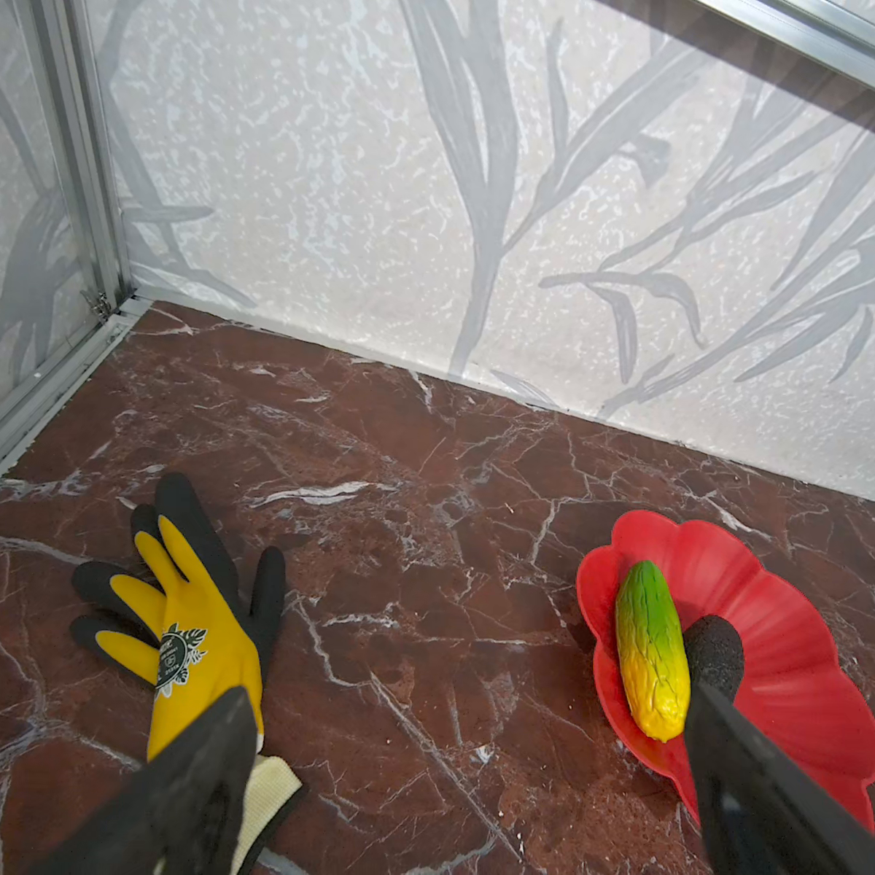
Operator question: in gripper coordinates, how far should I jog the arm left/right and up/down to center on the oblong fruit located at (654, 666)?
The sideways and vertical offset from the gripper's axis to the oblong fruit located at (654, 666) is 14.1 centimeters right and 21.9 centimeters down.
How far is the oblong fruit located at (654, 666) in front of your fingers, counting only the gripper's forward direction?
19.1 centimeters along the approach axis.
